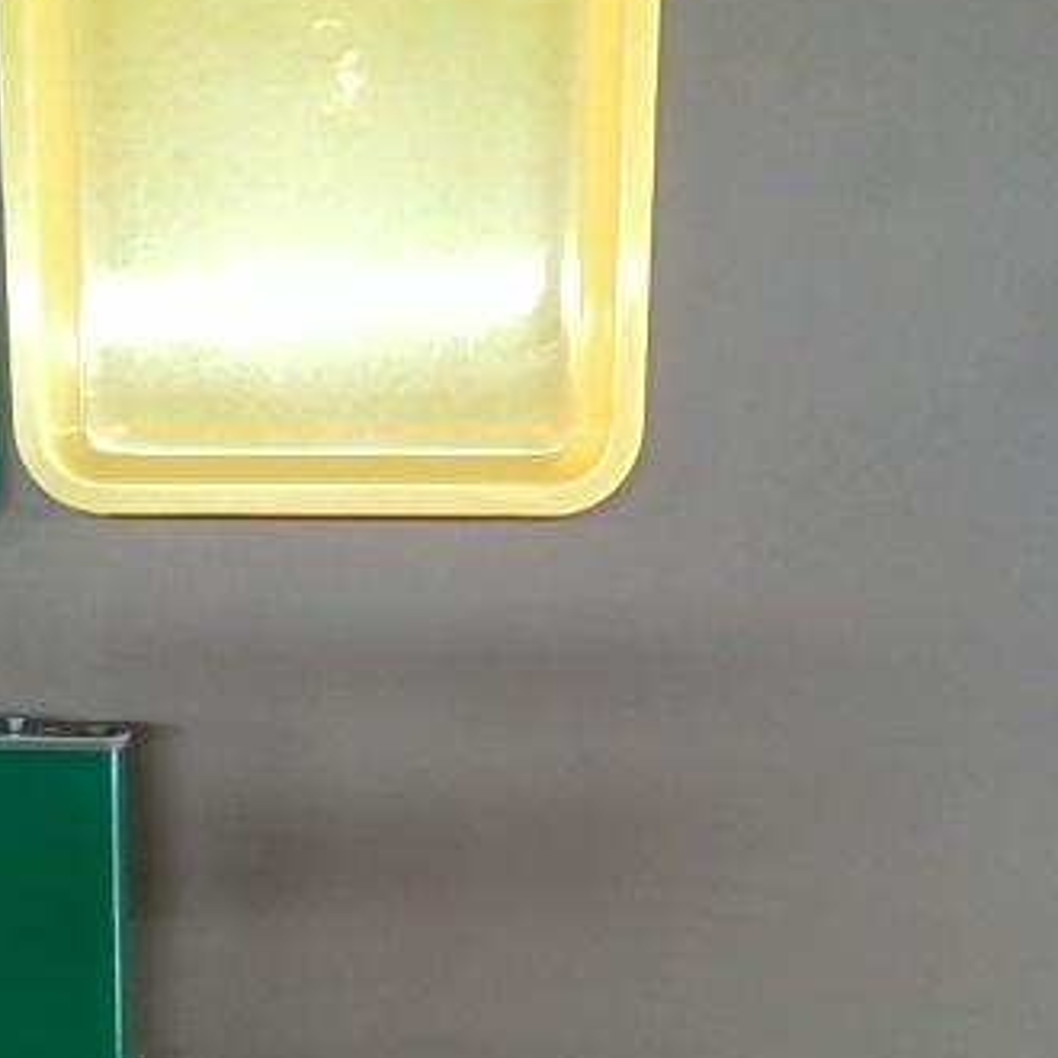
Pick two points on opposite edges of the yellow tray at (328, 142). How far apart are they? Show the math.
Physical span: about 26.3 cm
Edge pixels: (8, 208), (649, 208)
Apparent span = 649 - 8 = 641 px
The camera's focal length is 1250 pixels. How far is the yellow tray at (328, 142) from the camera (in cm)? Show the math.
Depth = focal length * physical span / apparent span = 1250 * 26.3 / 641 = 51.3 cm
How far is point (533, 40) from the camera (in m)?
0.517
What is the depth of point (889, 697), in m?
0.569
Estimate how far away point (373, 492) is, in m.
0.530
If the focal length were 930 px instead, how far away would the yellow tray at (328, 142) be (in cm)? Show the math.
Depth = focal length * physical span / apparent span = 930 * 26.3 / 641 = 38.2 cm
